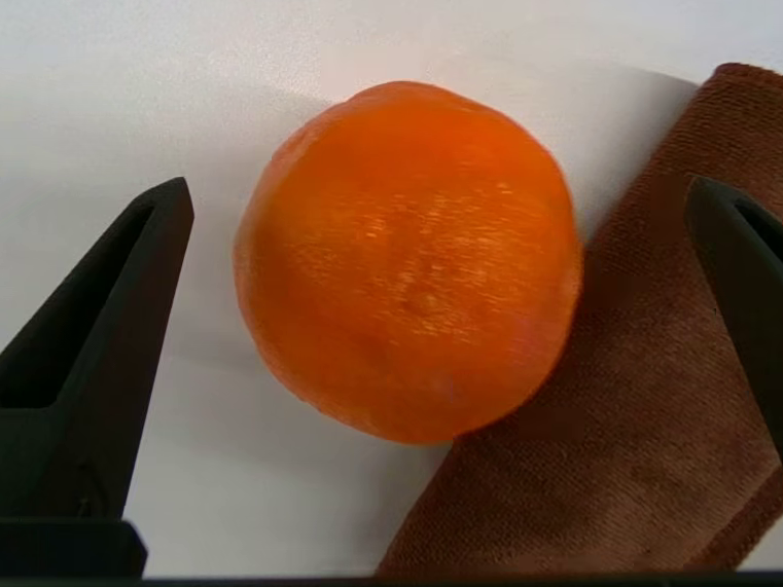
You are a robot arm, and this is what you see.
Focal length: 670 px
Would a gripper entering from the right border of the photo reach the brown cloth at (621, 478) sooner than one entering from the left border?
Yes.
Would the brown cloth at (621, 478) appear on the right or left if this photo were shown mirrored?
Left.
